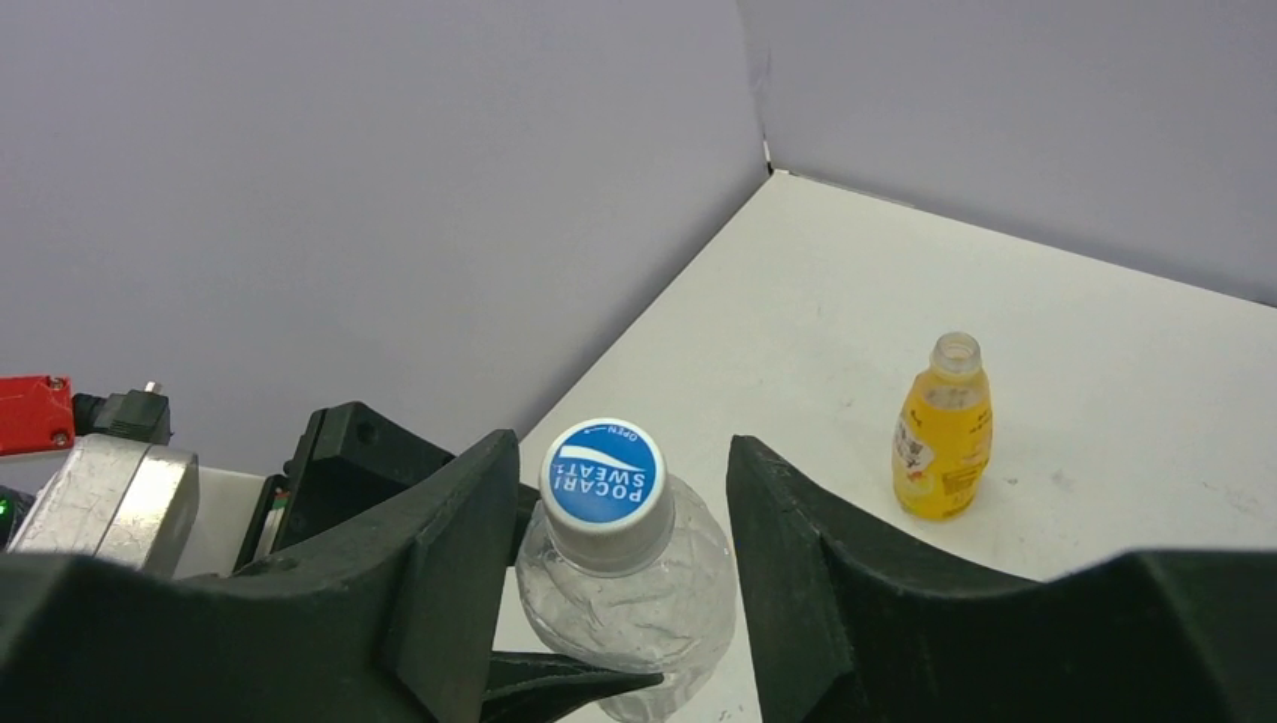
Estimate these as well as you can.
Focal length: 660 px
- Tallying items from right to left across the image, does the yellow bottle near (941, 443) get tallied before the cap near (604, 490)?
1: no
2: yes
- 2
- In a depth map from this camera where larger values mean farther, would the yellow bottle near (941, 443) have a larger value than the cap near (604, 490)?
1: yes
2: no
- 1
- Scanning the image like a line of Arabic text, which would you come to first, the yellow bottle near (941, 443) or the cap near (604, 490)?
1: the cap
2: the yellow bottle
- 2
